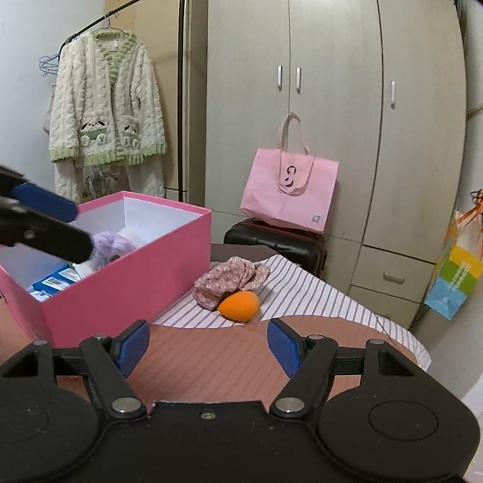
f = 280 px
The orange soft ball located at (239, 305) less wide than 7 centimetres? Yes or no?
yes
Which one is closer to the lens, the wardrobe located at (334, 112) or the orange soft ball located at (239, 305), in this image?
the orange soft ball
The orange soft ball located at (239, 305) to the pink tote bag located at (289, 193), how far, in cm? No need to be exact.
Estimated: 67 centimetres.
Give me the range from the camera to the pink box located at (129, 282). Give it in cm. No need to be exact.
The depth is 30 centimetres.
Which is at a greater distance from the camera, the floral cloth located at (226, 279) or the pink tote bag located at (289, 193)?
It would be the pink tote bag.
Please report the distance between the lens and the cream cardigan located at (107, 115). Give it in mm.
Looks like 1005 millimetres.
